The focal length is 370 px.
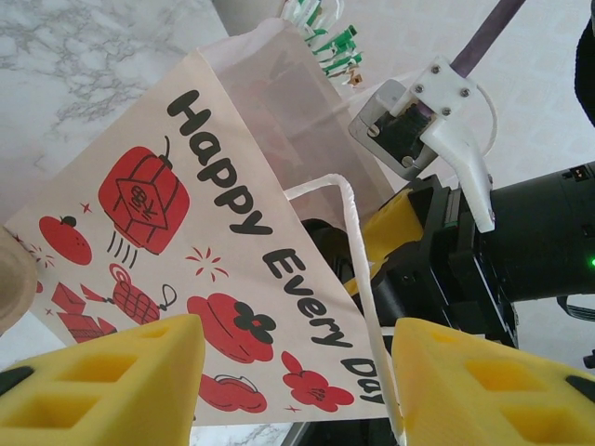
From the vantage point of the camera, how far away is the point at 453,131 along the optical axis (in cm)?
15.3

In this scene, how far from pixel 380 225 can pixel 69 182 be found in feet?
0.612

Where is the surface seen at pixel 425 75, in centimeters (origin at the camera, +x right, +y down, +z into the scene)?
(4.9, -5.5, 13.6)

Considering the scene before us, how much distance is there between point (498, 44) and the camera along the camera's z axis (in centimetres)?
54.2

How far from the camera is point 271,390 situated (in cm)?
21.5

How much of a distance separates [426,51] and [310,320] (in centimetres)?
56.5

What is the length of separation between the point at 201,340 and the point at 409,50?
63.4 cm

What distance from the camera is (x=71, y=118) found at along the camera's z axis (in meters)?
0.371

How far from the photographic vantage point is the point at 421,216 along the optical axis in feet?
0.756

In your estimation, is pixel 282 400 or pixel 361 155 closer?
pixel 282 400

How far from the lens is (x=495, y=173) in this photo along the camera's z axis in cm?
59.9

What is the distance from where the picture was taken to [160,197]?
17.4cm

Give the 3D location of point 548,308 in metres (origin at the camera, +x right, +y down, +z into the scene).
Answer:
(0.446, 0.154, 0.635)

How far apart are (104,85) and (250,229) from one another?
359 mm

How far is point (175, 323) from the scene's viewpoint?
0.273 ft

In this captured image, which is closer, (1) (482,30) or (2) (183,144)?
(1) (482,30)

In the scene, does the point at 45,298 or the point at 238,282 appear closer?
the point at 238,282
